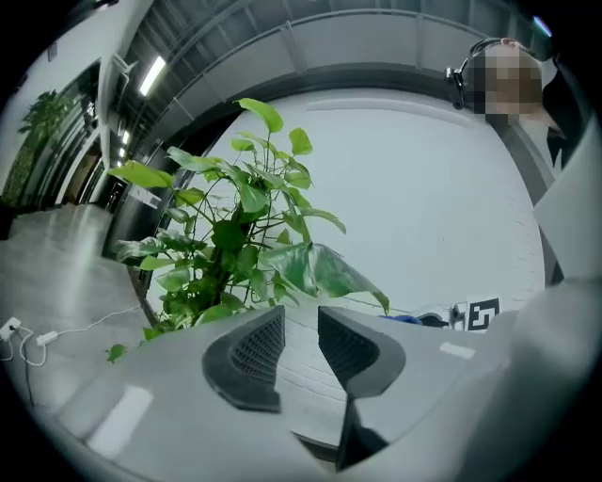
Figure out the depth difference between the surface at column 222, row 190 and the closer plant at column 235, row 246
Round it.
28 inches
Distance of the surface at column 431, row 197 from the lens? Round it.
24 inches
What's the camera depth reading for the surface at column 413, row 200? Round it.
25 inches
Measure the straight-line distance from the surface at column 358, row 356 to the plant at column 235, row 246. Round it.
17 inches
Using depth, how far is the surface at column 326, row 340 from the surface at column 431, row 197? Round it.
36 inches
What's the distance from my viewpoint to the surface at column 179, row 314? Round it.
11 inches
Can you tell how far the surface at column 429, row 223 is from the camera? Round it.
23 inches
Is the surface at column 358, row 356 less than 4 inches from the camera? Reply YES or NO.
YES
